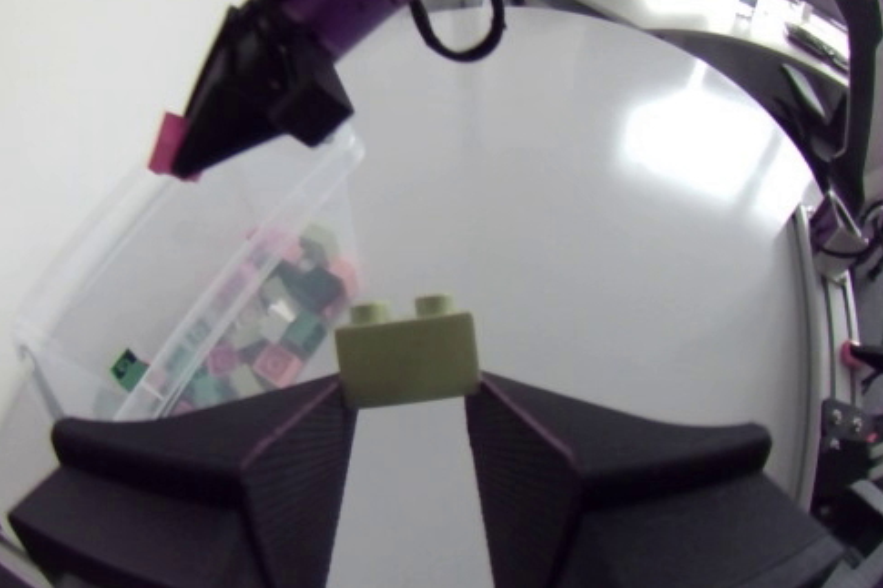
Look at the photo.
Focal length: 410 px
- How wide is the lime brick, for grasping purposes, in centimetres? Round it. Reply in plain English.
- The lime brick is approximately 2 centimeters in width.
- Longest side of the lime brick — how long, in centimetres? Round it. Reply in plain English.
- Judging from the image, the lime brick is about 3 centimeters long.
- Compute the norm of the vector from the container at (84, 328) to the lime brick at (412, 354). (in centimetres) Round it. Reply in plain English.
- Going straight from the container to the lime brick covers 32 centimeters.
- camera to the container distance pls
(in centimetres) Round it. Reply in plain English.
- From the lens, the container is about 26 centimeters away.
